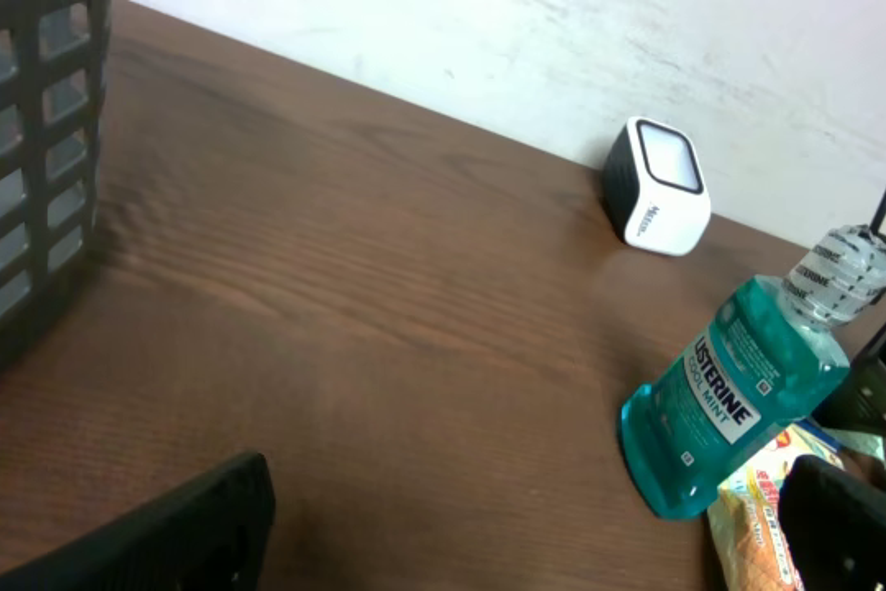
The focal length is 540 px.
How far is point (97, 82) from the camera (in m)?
0.192
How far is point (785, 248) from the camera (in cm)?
70.0
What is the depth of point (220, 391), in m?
0.252
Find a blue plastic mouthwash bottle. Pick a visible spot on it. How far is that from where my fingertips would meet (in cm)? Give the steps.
Where the fingertips would meet: at (518, 486), depth ≈ 9.5 cm
Blue plastic mouthwash bottle: at (762, 363), depth ≈ 24.2 cm
Forward = object depth - fingertip depth = 24.2 - 9.5 = 14.7 cm
Right of the fingertips ≈ 10.9 cm
Down from the fingertips ≈ -0.4 cm
Straight-line distance = √(forward² + right² + down²) = √(14.7² + 10.9² + (-0.4)²) = 18.3 cm
